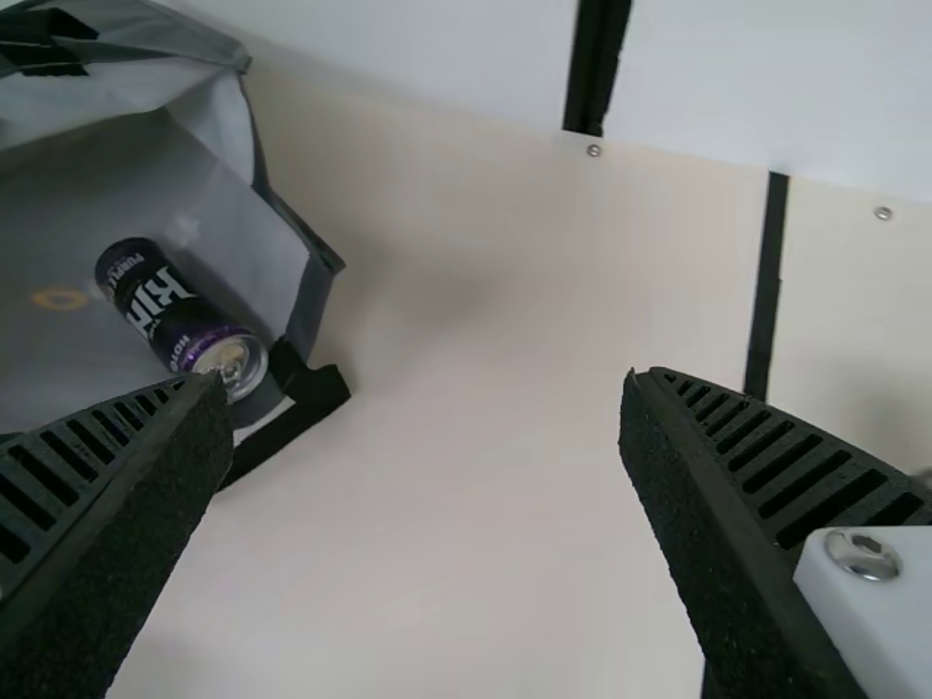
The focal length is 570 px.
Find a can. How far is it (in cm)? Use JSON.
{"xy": [192, 335], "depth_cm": 35.6}
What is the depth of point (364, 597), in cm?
39.0
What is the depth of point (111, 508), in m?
0.074
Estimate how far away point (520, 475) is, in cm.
41.9
